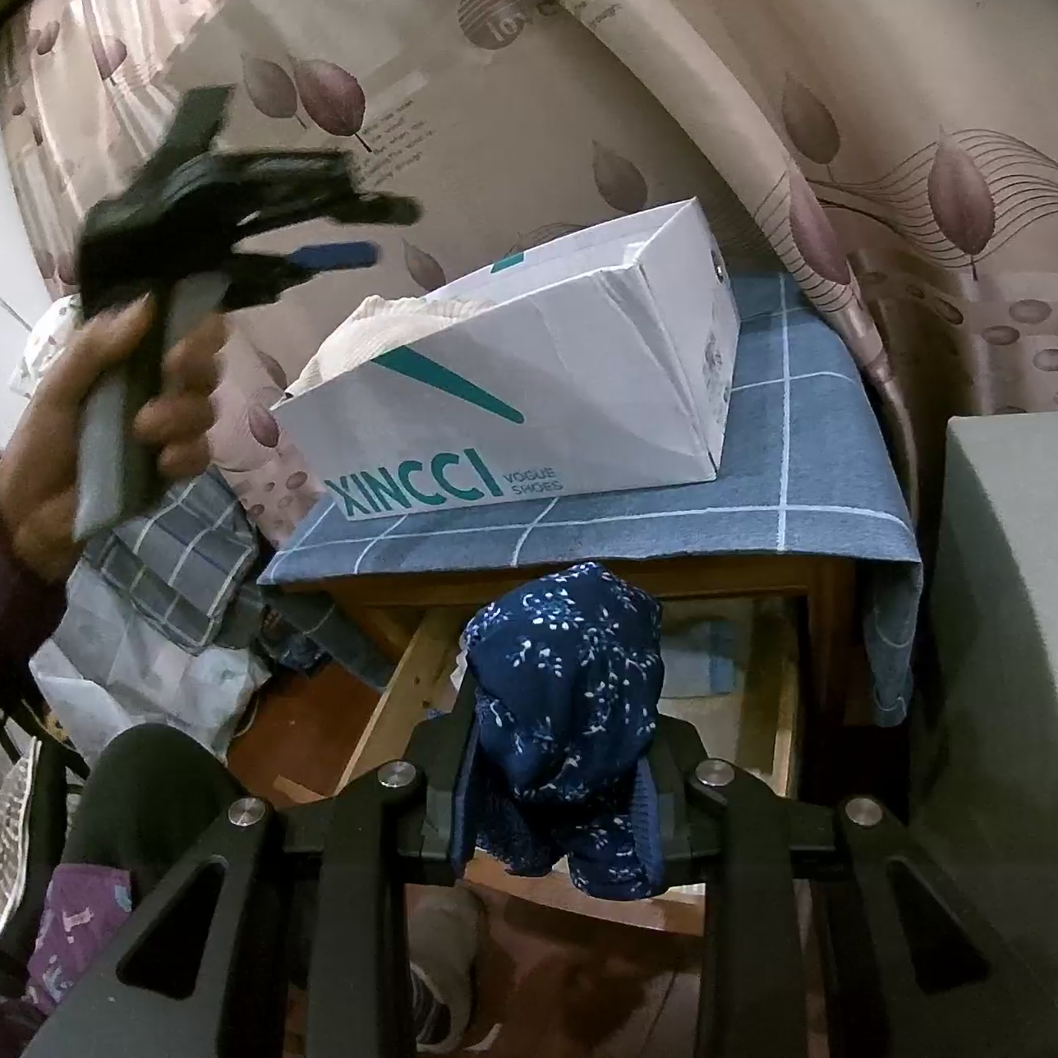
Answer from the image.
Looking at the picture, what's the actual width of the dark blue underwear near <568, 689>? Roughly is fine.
Roughly 34 mm.
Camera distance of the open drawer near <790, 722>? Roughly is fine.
Approximately 284 mm.
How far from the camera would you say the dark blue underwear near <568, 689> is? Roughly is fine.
That's 85 mm.
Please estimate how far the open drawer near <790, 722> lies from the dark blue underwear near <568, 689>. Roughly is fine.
263 mm
